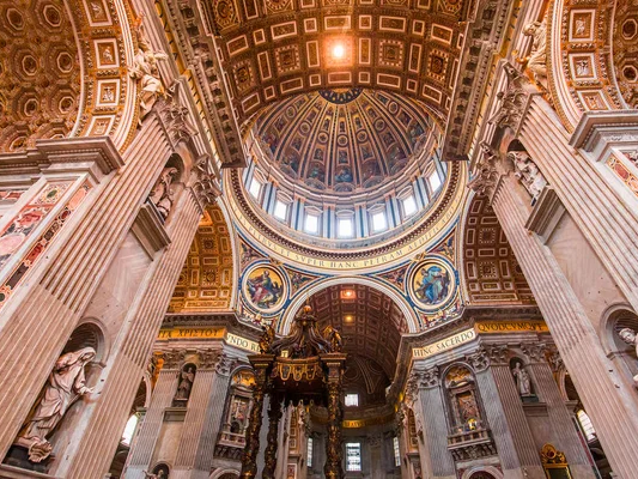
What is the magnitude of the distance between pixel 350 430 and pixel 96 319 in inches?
1061

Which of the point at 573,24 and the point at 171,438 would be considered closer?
the point at 573,24

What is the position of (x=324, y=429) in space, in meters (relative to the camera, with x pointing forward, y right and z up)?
(27.65, 0.50, -14.66)

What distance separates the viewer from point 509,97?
26.4ft

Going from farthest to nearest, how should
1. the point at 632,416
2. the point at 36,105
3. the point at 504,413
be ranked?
the point at 504,413
the point at 36,105
the point at 632,416

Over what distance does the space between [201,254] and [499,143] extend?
47.0 feet

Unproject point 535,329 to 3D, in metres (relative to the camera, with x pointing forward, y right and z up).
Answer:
(15.98, 9.91, -4.13)

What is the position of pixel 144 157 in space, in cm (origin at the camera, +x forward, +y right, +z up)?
(728, -347, 163)

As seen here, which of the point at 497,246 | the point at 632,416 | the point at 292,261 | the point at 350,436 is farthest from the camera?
the point at 350,436

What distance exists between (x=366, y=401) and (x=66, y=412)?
27893mm

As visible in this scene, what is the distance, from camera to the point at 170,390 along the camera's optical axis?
1522 centimetres

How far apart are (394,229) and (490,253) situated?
6272mm

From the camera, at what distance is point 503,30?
8.48 m

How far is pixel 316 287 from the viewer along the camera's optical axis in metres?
21.1

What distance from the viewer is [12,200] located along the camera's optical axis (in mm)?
6188

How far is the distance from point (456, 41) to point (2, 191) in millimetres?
11141

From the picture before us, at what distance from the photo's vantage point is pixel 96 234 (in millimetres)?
5864

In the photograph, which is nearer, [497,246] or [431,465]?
[431,465]

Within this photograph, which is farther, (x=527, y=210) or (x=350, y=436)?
(x=350, y=436)

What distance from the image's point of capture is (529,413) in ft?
45.3

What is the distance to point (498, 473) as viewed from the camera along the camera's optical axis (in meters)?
13.3

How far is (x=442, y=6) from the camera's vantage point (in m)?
9.86

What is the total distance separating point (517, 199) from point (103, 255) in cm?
873
